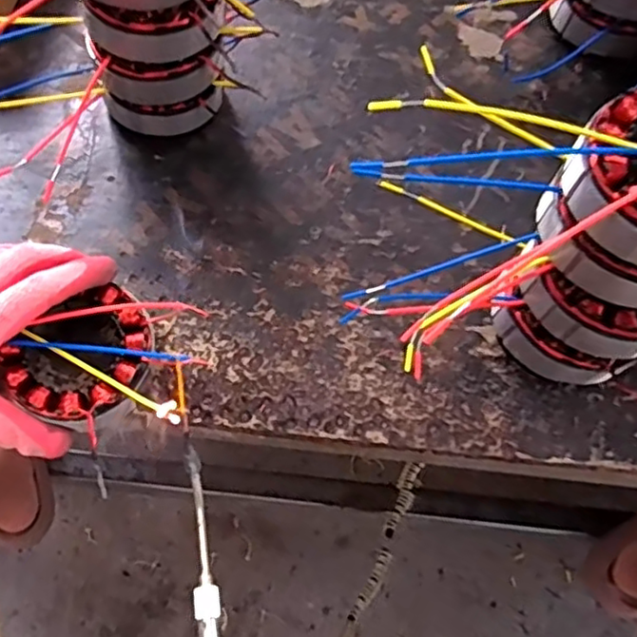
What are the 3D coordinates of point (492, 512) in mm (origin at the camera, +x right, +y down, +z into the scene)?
(193, 221, 769)

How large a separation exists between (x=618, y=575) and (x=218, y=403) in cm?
55.3

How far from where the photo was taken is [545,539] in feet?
2.99

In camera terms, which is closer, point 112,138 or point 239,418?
point 239,418

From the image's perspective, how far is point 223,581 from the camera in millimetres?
842

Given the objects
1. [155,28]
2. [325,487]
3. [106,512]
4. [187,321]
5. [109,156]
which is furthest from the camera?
[106,512]

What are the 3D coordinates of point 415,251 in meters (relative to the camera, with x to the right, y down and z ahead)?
(0.061, -0.045, 0.438)

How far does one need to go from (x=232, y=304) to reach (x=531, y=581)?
678 millimetres

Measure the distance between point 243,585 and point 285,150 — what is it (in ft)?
2.02

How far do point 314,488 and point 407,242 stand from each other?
16.21 inches

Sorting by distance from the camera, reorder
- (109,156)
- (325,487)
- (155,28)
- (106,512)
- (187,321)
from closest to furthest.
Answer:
(155,28), (187,321), (109,156), (325,487), (106,512)

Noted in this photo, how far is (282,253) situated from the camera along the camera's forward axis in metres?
0.42

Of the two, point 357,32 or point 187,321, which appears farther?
point 357,32

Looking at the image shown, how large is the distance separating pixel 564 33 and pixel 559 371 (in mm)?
282

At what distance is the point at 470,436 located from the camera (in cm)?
39.1

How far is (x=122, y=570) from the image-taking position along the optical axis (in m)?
0.84

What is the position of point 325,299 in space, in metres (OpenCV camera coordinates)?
(0.002, -0.012, 0.416)

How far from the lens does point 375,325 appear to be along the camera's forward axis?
413 millimetres

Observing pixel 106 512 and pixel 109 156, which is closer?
pixel 109 156

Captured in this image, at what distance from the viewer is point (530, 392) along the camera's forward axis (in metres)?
0.41

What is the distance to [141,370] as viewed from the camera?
34.6 cm

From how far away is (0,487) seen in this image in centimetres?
65.0

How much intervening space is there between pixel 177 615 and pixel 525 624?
44.9 cm
